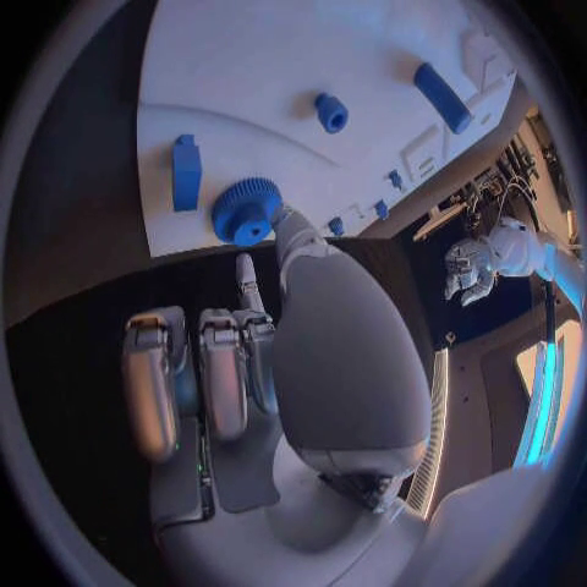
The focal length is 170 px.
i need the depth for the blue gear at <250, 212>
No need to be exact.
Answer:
The camera is 4 inches from the blue gear at <250, 212>.
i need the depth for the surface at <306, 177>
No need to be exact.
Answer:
The camera is 5 inches from the surface at <306, 177>.
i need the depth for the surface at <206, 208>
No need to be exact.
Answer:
The camera is 4 inches from the surface at <206, 208>.
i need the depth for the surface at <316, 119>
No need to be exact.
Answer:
The camera is 3 inches from the surface at <316, 119>.
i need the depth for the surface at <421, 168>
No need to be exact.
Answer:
The camera is 6 inches from the surface at <421, 168>.
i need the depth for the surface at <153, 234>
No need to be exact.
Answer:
The camera is 4 inches from the surface at <153, 234>.
